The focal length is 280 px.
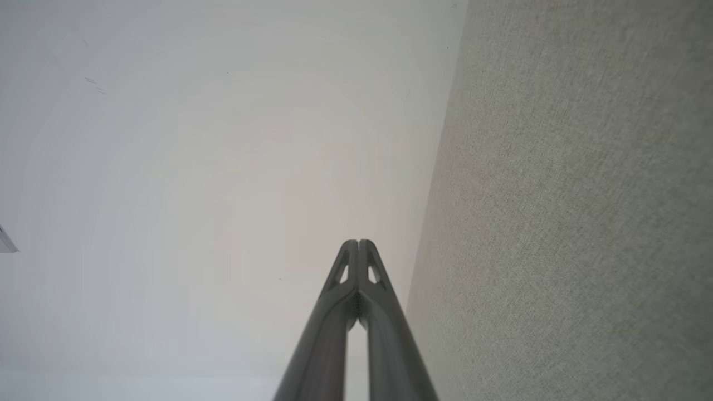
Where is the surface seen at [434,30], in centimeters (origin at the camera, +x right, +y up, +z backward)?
(14.2, 30.3, -49.8)

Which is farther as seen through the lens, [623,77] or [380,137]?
[380,137]

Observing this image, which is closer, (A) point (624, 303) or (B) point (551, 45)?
(A) point (624, 303)

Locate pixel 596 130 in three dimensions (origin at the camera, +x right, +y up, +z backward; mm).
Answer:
(123, 34, -138)

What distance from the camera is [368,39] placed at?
0.50 metres

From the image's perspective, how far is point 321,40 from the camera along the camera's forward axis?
0.48m

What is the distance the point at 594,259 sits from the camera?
13.8cm

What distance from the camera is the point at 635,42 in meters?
0.12

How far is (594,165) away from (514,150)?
2.61 inches

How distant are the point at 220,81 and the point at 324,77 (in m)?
0.18

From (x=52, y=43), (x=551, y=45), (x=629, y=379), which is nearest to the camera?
(x=629, y=379)

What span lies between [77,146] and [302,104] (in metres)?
0.43

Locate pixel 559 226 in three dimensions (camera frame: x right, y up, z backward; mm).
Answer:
(119, -17, -160)

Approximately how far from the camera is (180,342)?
73.8 centimetres

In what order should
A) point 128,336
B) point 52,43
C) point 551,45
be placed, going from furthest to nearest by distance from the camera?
point 128,336 → point 52,43 → point 551,45

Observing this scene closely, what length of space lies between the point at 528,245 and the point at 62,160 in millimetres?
754

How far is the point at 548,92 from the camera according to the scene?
0.17 metres

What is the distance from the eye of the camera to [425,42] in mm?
502

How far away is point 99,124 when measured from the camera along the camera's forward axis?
48.8 centimetres

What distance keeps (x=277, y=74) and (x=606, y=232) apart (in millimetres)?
510

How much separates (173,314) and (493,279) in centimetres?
78.8

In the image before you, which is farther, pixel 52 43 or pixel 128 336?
pixel 128 336

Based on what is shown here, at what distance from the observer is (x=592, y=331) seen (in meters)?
0.14
